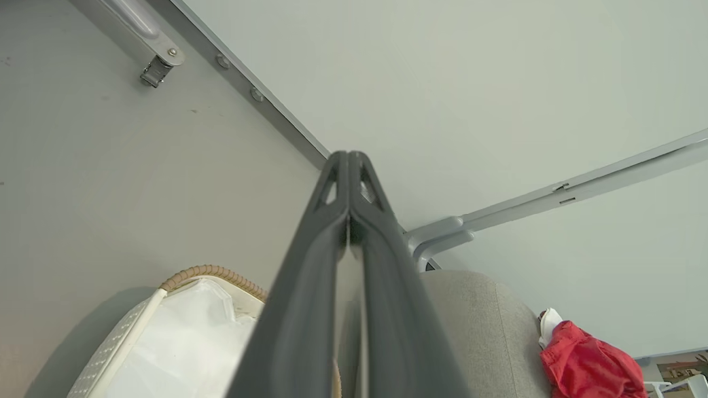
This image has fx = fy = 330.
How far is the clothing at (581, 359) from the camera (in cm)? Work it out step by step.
True size ≈ 13.7 cm
Edge pixels: (541, 359), (632, 359)
Size in the image = 632 - 541 = 91 px
Depth = focal length · true size / size in the image = 330 · 13.7 / 91 = 49.7 cm
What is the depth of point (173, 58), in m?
0.591
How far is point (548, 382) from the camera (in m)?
0.523
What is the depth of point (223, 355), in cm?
44.5
